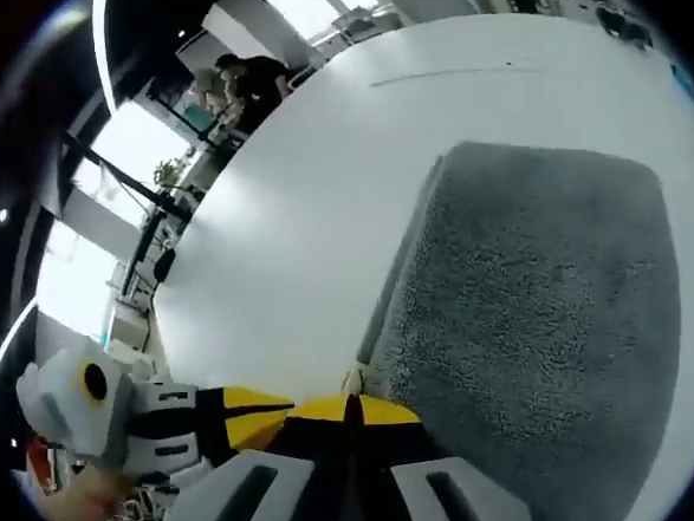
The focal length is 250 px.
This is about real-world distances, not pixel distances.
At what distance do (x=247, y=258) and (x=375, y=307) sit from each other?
0.635 feet

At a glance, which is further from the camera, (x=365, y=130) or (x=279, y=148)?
(x=279, y=148)

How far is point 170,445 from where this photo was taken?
0.300 ft

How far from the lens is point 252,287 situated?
9.89 inches

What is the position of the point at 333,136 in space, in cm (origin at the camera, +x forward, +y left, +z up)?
(32.3, 1.9, 17.6)

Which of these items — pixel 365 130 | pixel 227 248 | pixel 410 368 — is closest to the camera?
pixel 410 368

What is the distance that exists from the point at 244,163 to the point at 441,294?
57.1 centimetres

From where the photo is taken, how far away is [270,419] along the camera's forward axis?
0.122 meters

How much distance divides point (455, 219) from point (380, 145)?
0.150 metres

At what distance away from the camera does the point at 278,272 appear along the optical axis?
23.7 cm

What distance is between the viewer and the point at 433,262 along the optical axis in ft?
0.435

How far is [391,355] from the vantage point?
12.2 cm

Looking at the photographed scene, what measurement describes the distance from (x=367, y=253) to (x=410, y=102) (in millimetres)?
223

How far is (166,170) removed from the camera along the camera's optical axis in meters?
2.138

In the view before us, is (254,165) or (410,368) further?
(254,165)

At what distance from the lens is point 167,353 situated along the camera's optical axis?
33.0cm

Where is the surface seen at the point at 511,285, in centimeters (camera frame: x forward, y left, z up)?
(10.3, -8.0, -1.1)

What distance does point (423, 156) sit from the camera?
203 millimetres

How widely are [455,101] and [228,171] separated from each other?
58.4 cm

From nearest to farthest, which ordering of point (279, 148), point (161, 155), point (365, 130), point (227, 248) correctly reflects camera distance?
point (365, 130)
point (227, 248)
point (279, 148)
point (161, 155)

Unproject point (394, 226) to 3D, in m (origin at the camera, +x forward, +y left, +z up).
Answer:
(0.183, -0.035, 0.026)

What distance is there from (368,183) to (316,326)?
0.136 m

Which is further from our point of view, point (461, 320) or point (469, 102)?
point (469, 102)
